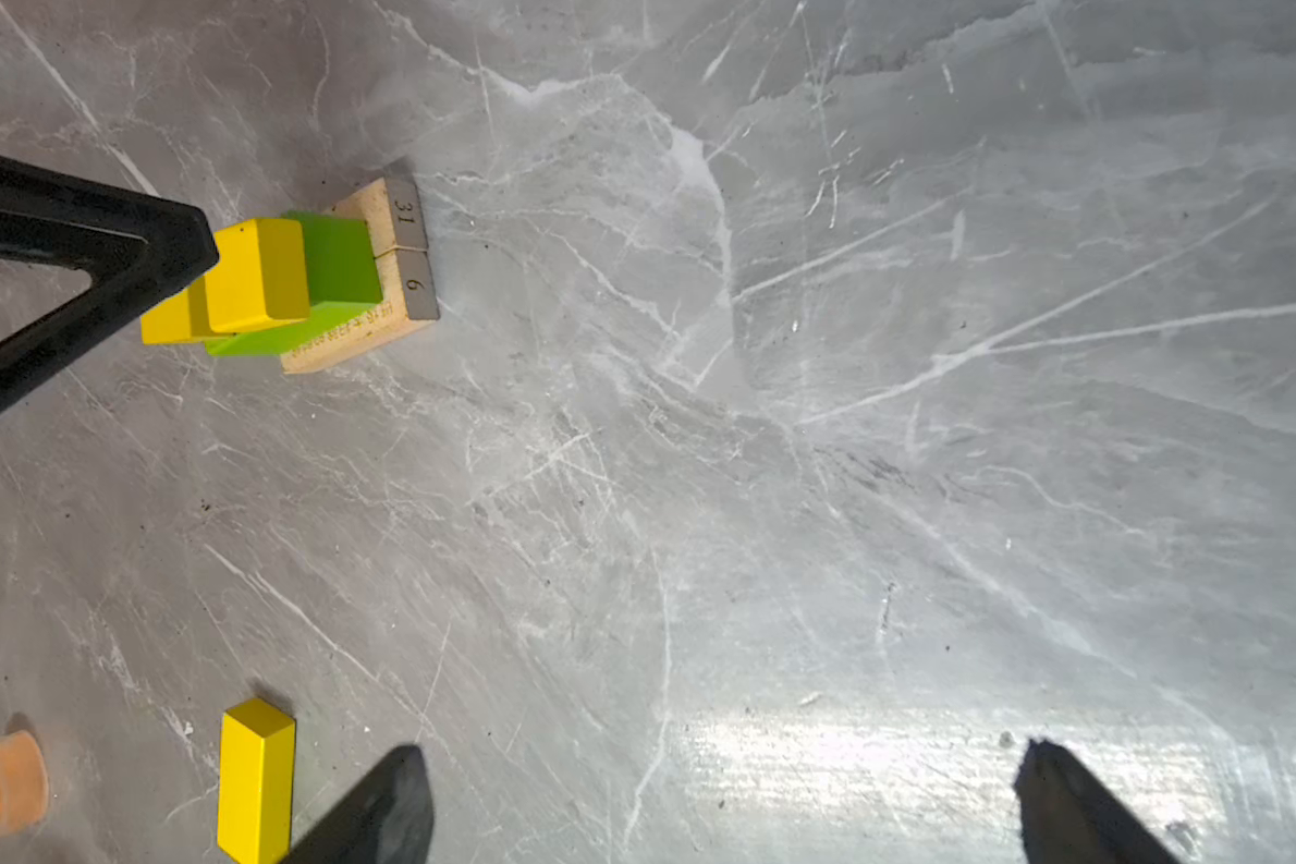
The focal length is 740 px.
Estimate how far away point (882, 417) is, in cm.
19.8
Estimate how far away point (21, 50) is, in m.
0.412
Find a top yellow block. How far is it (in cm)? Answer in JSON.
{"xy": [259, 278], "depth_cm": 22.4}
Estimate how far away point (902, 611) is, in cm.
19.8
